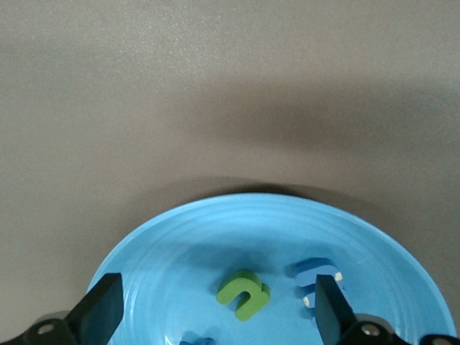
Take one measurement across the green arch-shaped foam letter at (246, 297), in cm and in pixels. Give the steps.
True span ≈ 2.5 cm
Edge pixels: (228, 279), (259, 310)
Apparent span = √((259 - 228)² + (310 - 279)²) = 44 px
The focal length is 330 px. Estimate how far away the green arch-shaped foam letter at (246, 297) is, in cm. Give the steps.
Distance = focal length · true span / apparent span = 330 · 2.5 / 44 = 18.8 cm
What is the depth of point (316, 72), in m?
0.158
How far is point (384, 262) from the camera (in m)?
0.169
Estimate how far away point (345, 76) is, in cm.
15.8
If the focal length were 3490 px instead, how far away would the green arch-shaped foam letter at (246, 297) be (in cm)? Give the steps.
Distance = focal length · true span / apparent span = 3490 · 2.5 / 44 = 198.3 cm
